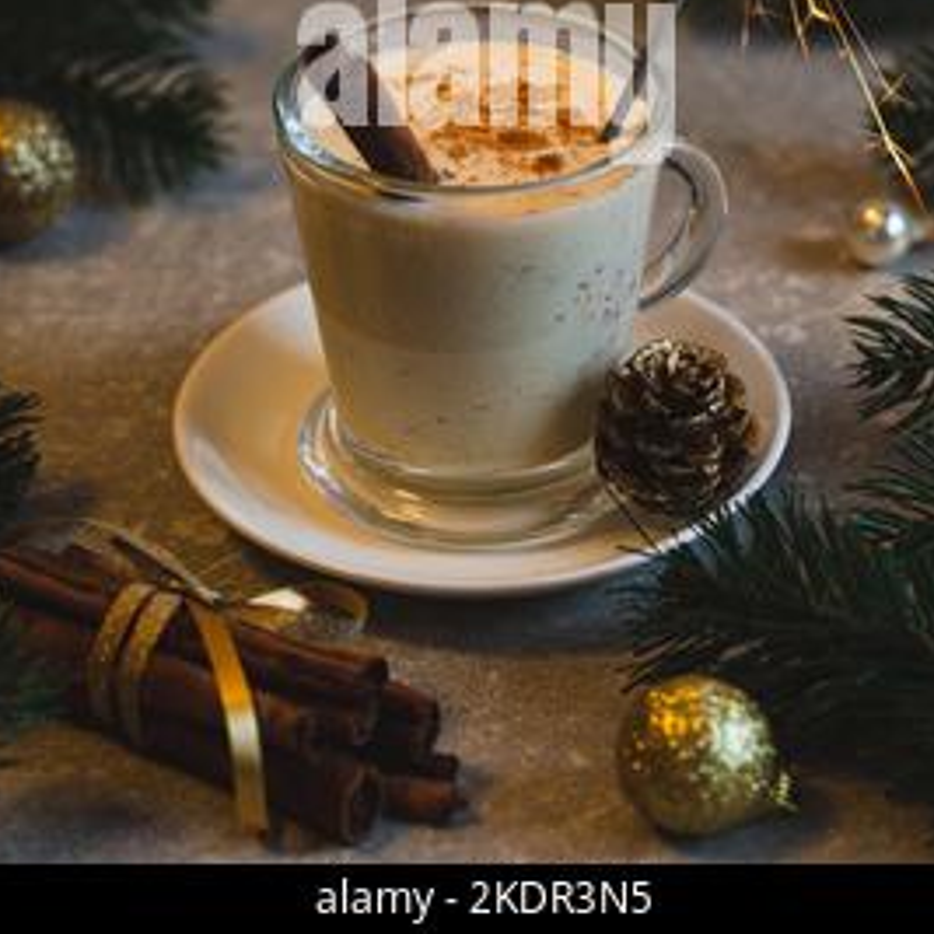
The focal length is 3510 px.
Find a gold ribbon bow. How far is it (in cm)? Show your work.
Position in the image: (218, 641)
Opposite edges: (82, 526), (267, 830)
Size in pixels = √((267 − 82)² + (830 − 526)²) = 356 px
Real size ≈ 7.5 cm
Depth = focal length × real size ÷ size in pixels = 3510 × 7.5 ÷ 356 = 73.9 cm
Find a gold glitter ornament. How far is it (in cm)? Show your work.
Position in the image: (701, 757)
Opposite edges: (631, 708), (788, 806)
Size in pixels = √((788 − 631)² + (806 − 708)²) = 185 px
Real size ≈ 3.7 cm
Depth = focal length × real size ÷ size in pixels = 3510 × 3.7 ÷ 185 = 70.2 cm
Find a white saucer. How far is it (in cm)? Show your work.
Position in the image: (323, 536)
Opposite edges: (176, 446), (778, 460)
Size in pixels = √((778 − 176)² + (460 − 446)²) = 602 px
Real size ≈ 14.1 cm
Depth = focal length × real size ÷ size in pixels = 3510 × 14.1 ÷ 602 = 82.2 cm
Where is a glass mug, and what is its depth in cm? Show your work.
Position in the image: (484, 320)
Opposite edges: (386, 522), (610, 40)
Size in pixels = √((610 − 386)² + (522 − 40)²) = 532 px
Real size ≈ 12.1 cm
Depth = focal length × real size ÷ size in pixels = 3510 × 12.1 ÷ 532 = 79.8 cm
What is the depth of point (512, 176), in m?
0.782
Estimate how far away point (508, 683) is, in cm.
75.9
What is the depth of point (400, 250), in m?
0.774
